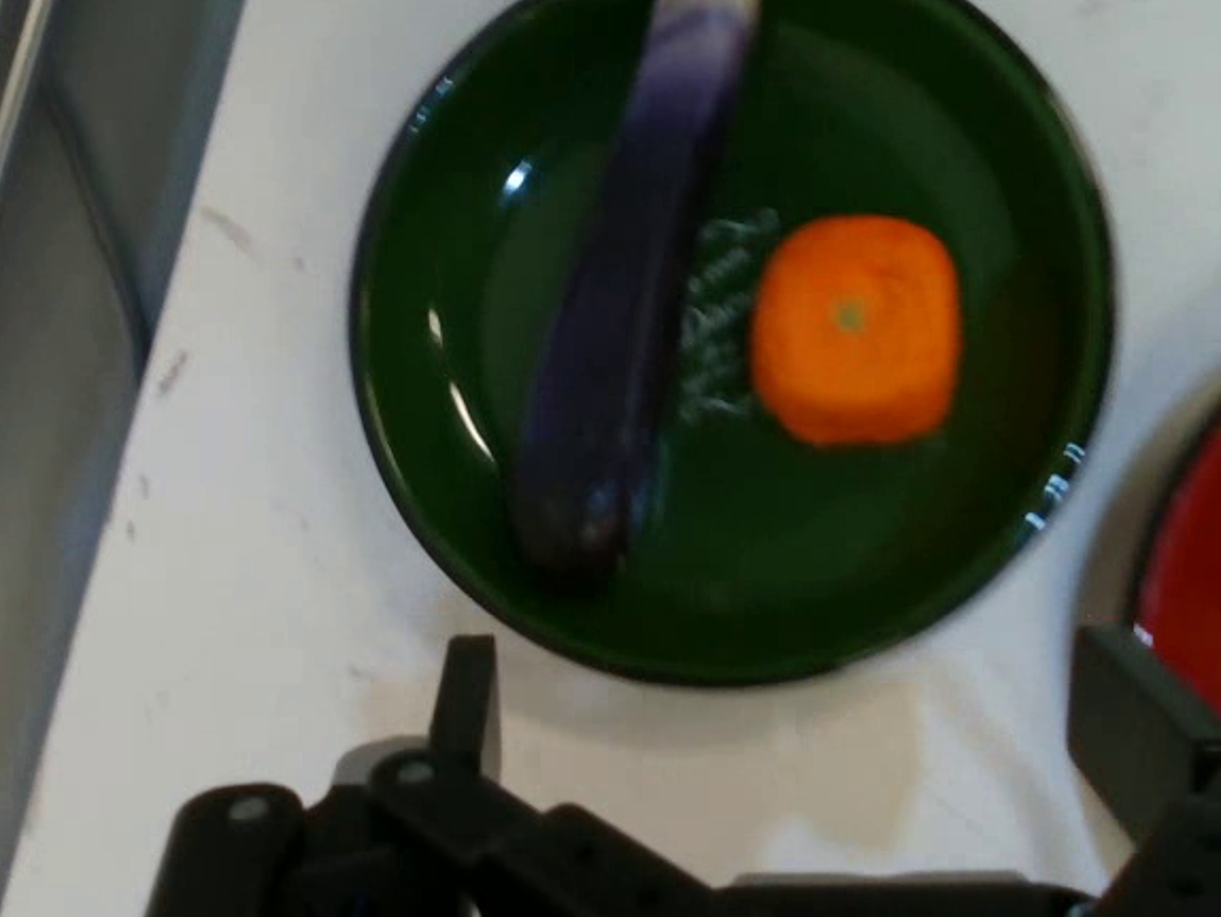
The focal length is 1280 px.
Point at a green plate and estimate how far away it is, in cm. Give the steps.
Position in the image: (788, 560)
Opposite edges: (353, 324), (1111, 298)
Apparent size = sqrt((1111 - 353)^2 + (324 - 298)^2) = 758 px
Real size ≈ 22.0 cm
Distance = focal length * real size / apparent size = 1280 * 22.0 / 758 = 37.2 cm
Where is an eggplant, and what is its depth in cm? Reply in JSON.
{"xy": [609, 358], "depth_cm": 37.2}
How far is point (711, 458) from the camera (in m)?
0.397
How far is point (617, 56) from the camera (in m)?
0.414
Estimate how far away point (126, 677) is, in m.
0.439
